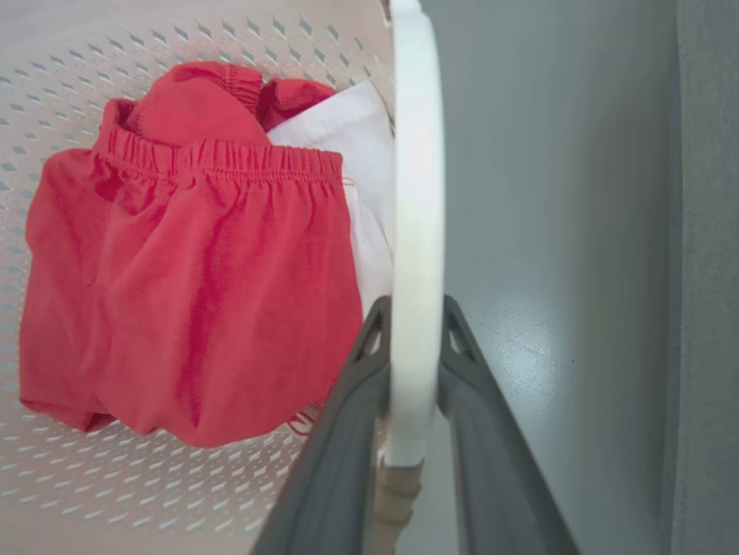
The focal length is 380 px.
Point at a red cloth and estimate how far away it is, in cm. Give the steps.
Location: (193, 313)
Endpoints: (184, 441), (206, 62)
Span in pixels = √((206 − 184)² + (441 − 62)²) = 380 px
Real span ≈ 17.7 cm
Depth = focal length × real span / span in pixels = 380 × 17.7 / 380 = 17.7 cm
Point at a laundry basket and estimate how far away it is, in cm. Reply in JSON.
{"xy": [39, 95], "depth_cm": 20.0}
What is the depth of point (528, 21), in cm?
24.3
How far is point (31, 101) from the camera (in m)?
0.20
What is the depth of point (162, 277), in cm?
16.4
